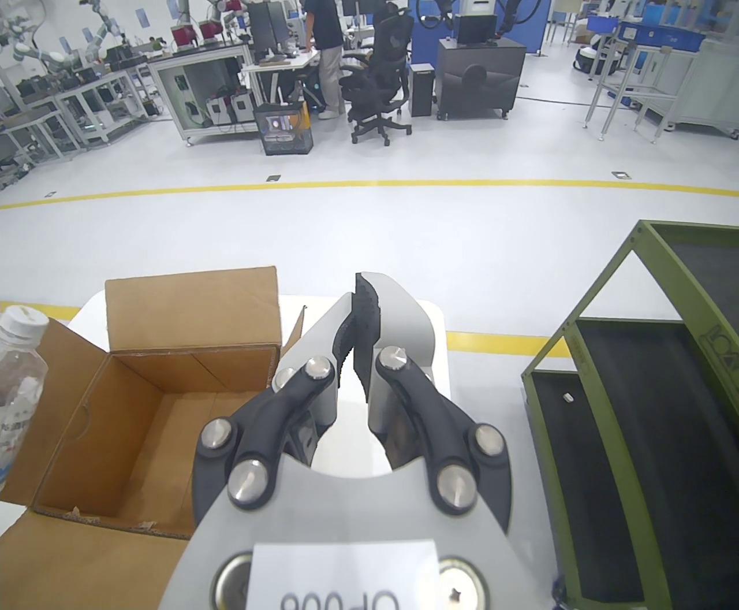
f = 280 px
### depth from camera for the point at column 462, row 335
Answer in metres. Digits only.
1.281

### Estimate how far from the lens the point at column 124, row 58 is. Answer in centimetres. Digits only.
411.5

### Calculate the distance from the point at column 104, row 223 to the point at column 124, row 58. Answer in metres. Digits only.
4.138

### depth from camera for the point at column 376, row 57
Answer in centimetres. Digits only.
229.2

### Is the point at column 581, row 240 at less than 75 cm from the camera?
no

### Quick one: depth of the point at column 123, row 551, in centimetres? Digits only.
25.5

